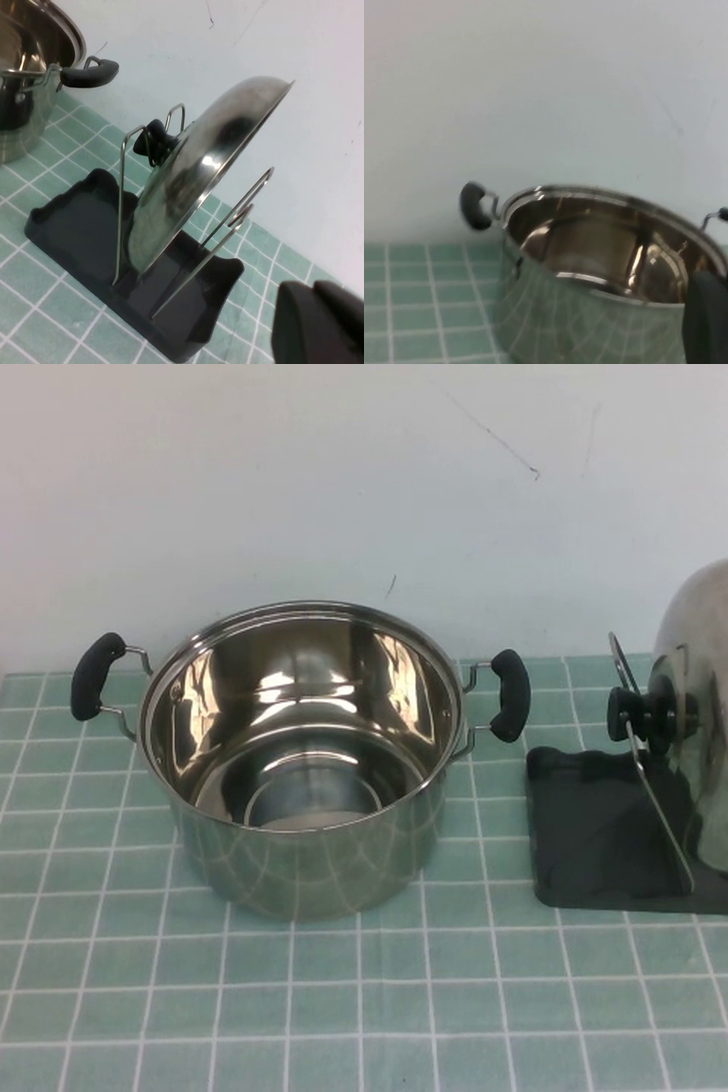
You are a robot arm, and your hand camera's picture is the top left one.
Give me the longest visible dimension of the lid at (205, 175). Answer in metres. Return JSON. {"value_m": 0.172}
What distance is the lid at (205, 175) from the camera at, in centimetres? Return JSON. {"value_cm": 31.0}
